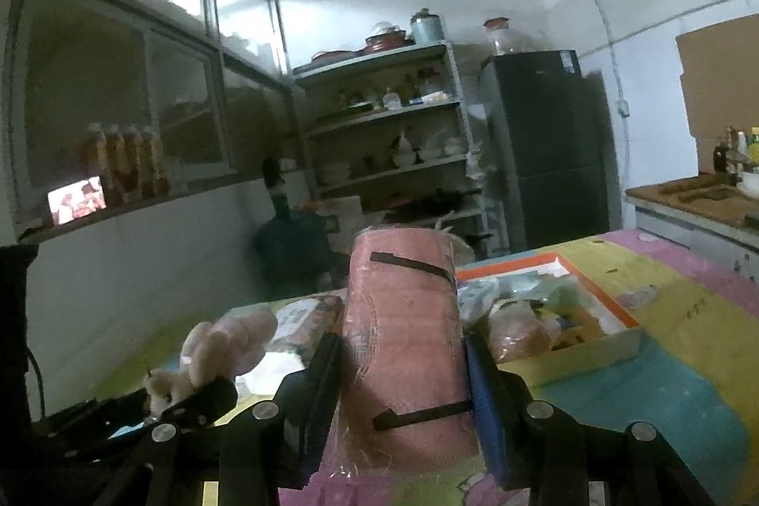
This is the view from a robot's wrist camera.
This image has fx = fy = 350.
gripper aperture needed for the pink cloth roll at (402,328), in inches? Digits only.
1.4

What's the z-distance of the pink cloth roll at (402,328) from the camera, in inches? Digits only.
4.4

